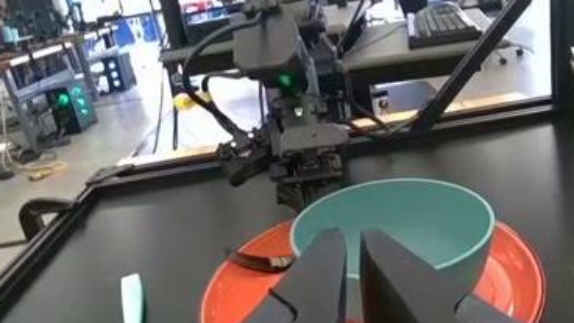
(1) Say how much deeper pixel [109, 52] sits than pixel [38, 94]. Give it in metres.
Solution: 0.87 meters.
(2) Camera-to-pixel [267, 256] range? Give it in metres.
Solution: 0.48 meters.
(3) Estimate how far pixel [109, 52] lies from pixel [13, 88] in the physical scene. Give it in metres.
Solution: 1.26 meters.
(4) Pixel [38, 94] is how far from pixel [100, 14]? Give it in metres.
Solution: 1.17 meters.
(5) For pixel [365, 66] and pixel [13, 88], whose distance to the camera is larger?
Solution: Pixel [13, 88].
